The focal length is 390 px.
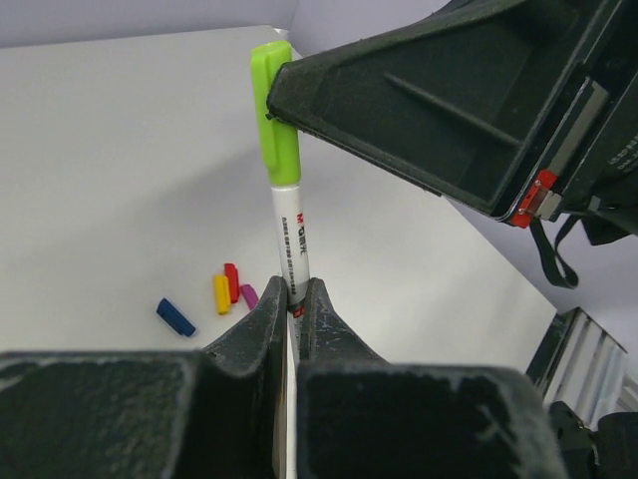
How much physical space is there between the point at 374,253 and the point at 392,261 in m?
0.027

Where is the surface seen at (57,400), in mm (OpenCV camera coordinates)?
(-22, 13, 32)

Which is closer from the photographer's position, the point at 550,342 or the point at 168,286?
the point at 168,286

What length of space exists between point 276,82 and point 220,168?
39.5 centimetres

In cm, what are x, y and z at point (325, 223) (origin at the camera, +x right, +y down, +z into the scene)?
(1.0, -2.5, 50.1)

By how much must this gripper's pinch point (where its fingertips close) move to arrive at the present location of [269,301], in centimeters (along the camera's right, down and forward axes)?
(-1.6, -0.1, -3.3)

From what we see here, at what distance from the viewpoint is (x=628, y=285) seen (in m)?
0.552

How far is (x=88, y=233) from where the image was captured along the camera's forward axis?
374 mm

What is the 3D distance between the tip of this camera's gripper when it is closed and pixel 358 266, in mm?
337

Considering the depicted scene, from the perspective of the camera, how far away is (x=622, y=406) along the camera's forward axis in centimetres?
52.7

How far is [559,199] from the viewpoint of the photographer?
0.405 feet

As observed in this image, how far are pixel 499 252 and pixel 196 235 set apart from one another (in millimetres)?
463

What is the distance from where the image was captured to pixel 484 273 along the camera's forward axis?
57.1cm

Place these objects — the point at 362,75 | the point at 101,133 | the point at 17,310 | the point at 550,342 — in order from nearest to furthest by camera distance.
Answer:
the point at 362,75 < the point at 17,310 < the point at 101,133 < the point at 550,342

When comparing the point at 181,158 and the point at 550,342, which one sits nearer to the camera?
the point at 181,158

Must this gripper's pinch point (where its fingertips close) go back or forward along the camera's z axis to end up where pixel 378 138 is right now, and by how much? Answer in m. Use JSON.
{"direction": "back", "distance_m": 0.031}

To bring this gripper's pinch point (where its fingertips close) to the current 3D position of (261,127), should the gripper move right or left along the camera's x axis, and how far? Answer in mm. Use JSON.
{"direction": "left", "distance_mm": 18}

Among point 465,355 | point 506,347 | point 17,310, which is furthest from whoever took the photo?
point 506,347

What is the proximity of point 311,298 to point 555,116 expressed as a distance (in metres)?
0.093

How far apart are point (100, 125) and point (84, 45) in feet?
0.483

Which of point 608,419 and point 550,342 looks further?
point 550,342

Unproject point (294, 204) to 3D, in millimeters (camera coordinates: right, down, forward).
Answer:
(-8, -13, 130)

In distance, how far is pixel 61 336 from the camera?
31.7 cm

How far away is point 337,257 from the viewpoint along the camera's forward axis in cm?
47.7

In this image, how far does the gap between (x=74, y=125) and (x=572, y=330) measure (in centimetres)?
71.8

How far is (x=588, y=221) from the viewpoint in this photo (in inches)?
8.31

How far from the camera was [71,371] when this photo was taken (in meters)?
0.034
